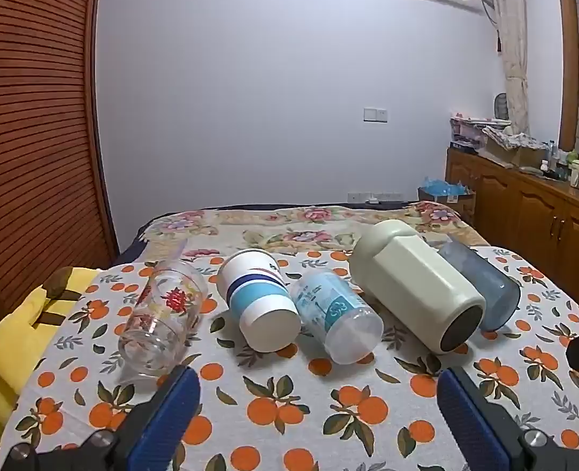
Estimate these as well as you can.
Would point column 355, row 432 be more than 0.3m from the camera in this shot? Answer yes or no. No
Along the viewing direction, how far away is the translucent plastic cup at column 338, row 320? (Unit: m) Roughly 0.25m from the viewpoint.
